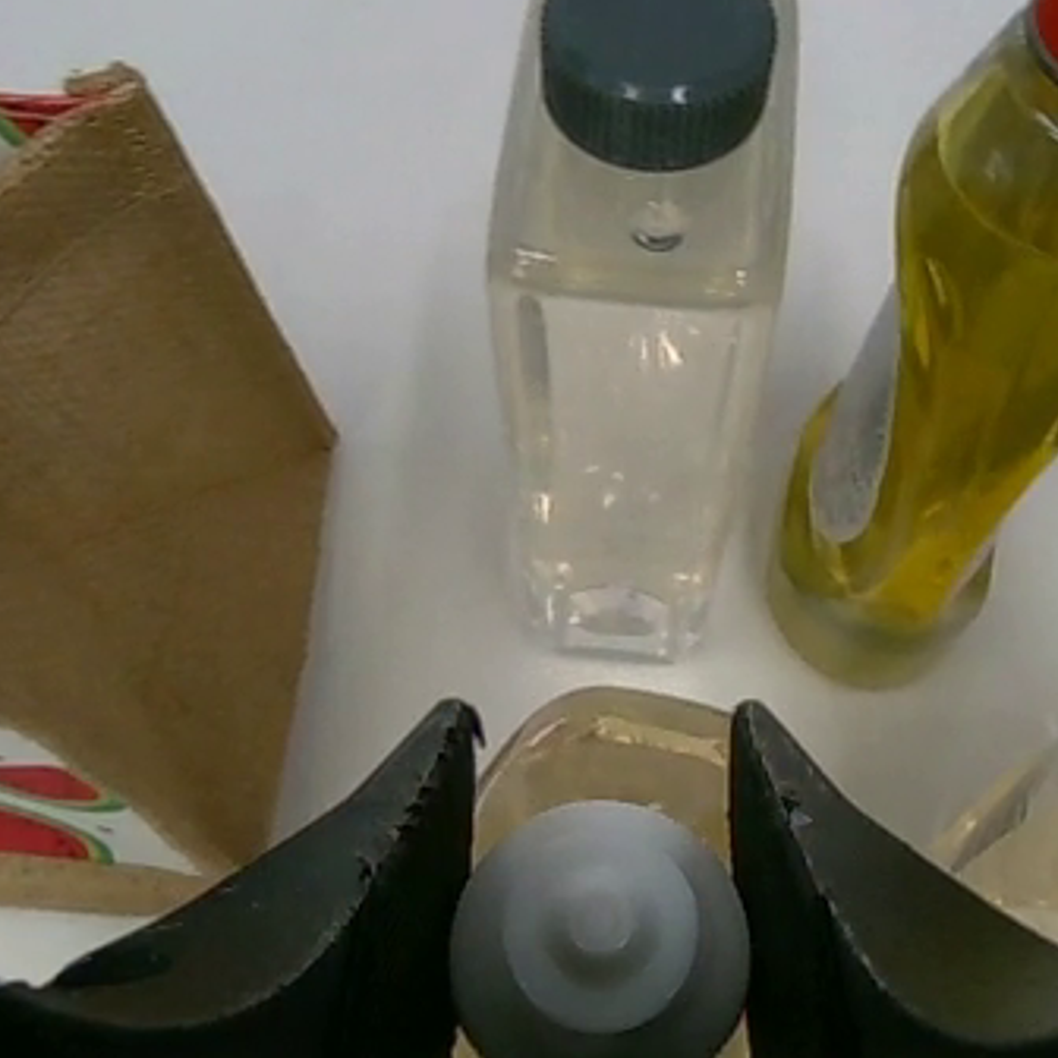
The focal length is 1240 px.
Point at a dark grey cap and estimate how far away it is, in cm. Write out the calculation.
Pixel: (653, 26)
Opposite edges: (543, 55), (773, 55)
Size in pixels = 773 - 543 = 230 px
Physical size: about 3.3 cm
Distance = focal length * physical size / size in pixels = 1240 * 3.3 / 230 = 17.8 cm
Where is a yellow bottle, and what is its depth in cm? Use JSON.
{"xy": [1053, 203], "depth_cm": 18.6}
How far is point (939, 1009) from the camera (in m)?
0.065
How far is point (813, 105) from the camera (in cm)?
41.2
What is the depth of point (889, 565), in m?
0.258
